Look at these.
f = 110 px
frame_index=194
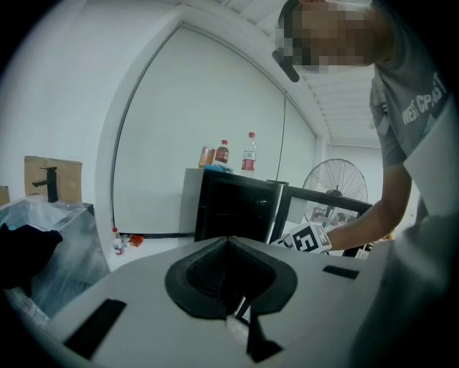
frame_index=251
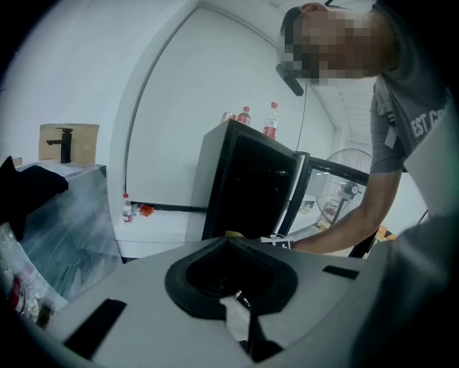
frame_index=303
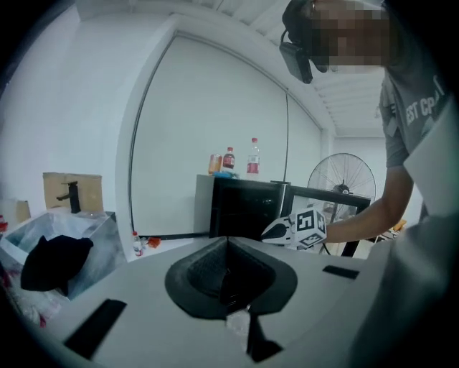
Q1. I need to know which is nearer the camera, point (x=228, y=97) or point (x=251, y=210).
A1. point (x=251, y=210)

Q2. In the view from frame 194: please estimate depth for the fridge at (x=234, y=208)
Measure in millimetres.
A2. 457 millimeters

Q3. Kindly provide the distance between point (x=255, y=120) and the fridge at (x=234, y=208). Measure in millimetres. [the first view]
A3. 1050 millimeters

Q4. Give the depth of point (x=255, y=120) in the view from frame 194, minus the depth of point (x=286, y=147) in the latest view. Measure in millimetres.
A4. -307 millimeters

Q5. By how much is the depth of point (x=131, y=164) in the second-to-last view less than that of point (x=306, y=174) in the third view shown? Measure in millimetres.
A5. 1194 millimeters

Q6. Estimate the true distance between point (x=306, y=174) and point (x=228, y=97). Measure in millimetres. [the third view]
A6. 1859 millimeters

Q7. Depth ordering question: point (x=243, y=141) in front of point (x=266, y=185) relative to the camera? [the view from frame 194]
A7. no

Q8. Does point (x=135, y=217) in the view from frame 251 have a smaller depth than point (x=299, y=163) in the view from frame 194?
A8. yes

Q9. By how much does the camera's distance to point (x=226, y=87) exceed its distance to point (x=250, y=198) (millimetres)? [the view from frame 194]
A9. 356 millimeters

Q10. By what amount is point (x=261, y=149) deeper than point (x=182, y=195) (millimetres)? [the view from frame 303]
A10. 319 millimeters

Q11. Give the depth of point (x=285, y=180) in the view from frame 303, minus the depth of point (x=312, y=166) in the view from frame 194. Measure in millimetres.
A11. -849 millimeters

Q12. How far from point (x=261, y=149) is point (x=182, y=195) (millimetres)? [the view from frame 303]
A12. 948 millimeters

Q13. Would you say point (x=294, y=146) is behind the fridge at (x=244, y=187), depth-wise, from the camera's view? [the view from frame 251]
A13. yes

